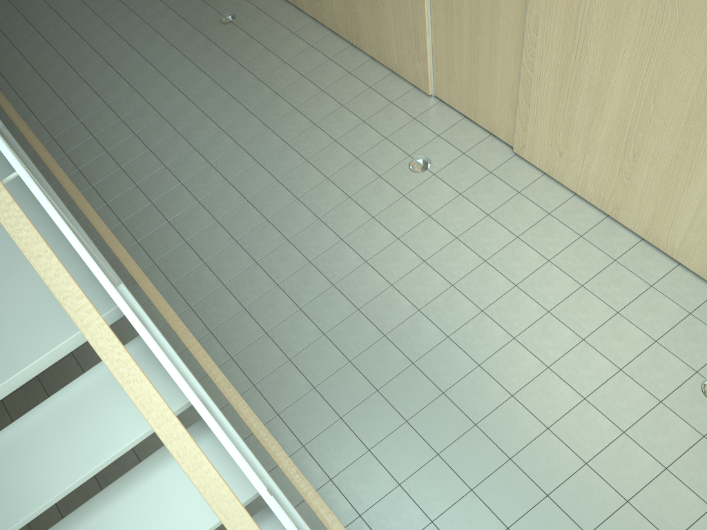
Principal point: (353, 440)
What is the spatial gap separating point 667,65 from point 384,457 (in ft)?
9.10

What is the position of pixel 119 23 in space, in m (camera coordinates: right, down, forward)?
(-2.64, -4.69, 6.61)

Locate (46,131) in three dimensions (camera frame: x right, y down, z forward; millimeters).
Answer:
(-3132, -3156, 5987)

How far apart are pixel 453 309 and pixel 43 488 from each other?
295cm

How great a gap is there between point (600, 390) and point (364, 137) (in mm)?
3111

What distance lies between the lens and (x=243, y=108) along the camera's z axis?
5623 mm

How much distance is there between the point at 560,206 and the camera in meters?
4.50

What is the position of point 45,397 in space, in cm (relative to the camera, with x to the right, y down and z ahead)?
(-239, -33, 455)

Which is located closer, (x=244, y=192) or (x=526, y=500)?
(x=526, y=500)

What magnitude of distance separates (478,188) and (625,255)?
4.19ft

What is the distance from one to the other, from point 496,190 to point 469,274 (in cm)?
85

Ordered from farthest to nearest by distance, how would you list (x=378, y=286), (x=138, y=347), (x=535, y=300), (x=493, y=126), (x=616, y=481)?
(x=493, y=126), (x=378, y=286), (x=535, y=300), (x=616, y=481), (x=138, y=347)

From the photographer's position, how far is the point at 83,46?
257 inches

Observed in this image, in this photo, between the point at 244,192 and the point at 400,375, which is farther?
the point at 244,192

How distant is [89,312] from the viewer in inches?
73.7

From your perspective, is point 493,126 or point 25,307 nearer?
point 25,307

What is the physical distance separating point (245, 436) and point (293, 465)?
1.21 metres

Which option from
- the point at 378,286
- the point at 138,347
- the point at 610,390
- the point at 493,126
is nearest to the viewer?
the point at 138,347

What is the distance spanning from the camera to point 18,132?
6.06m

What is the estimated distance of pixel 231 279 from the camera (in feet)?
15.6

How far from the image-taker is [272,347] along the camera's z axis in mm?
4396

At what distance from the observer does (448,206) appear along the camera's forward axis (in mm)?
4686

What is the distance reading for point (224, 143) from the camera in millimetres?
5459
